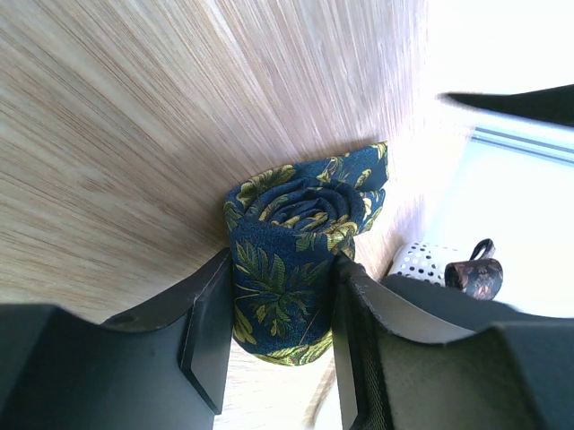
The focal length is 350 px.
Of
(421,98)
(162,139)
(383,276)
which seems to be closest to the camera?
(162,139)

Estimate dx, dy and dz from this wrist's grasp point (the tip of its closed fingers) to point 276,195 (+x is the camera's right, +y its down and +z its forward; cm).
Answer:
(-0.2, -2.6, 0.4)

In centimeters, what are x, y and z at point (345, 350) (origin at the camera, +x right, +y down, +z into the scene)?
(1.8, 4.3, 11.1)

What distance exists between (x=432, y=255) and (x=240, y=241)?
1.282 feet

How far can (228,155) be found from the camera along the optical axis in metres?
0.14

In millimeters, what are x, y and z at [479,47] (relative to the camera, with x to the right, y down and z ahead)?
(249, -218, 454)

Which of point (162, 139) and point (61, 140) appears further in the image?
point (162, 139)

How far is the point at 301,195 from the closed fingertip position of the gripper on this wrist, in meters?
0.03

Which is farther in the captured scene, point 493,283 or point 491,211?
point 491,211

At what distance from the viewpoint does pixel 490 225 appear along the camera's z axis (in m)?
0.68

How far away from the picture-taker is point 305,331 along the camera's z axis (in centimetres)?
12.2

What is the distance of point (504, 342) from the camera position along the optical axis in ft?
0.12

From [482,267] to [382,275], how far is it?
13.0cm

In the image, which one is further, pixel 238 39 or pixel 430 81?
pixel 430 81

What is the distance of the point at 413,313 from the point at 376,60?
0.592 feet

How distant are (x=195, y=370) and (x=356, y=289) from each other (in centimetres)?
4.8

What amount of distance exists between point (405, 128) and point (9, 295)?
308mm

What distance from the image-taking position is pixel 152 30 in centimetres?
9.5

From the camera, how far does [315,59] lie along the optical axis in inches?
6.42

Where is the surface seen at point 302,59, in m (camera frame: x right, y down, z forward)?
(0.006, -0.069, 0.155)

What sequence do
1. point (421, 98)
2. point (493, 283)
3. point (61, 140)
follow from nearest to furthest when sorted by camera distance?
1. point (61, 140)
2. point (421, 98)
3. point (493, 283)

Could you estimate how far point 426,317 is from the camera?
8.1 cm

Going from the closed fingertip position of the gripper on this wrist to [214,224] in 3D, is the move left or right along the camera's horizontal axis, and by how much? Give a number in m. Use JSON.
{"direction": "left", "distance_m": 0.028}

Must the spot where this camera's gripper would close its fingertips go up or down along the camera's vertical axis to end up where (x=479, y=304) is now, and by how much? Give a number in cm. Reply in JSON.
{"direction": "down", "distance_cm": 2.3}

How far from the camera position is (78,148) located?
91 mm

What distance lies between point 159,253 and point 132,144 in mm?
43

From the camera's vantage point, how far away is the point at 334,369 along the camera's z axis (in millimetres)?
444
